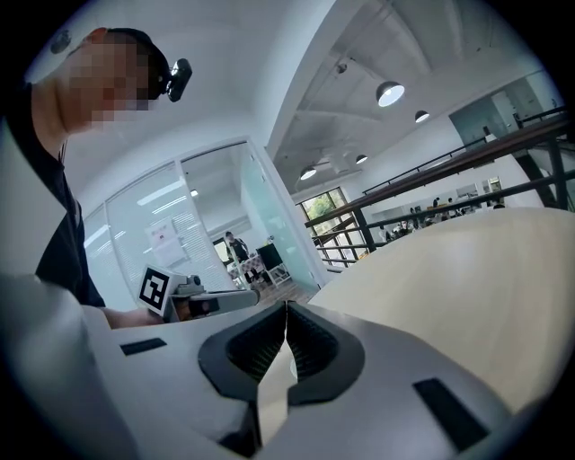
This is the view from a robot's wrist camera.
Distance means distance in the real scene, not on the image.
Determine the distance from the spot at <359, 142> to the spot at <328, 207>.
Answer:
It's about 3.27 m.
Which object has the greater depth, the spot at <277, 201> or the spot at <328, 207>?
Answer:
The spot at <328, 207>, it's more distant.
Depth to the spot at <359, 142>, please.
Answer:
The spot at <359, 142> sits about 4.89 m away.
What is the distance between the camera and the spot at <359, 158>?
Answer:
It's about 4.45 m away.
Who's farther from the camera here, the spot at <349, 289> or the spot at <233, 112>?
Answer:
Looks like the spot at <233, 112>.
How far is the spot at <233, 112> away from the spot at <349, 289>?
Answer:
I'd say 2.34 m.
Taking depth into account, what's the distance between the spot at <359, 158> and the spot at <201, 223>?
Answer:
The distance is about 5.50 m.
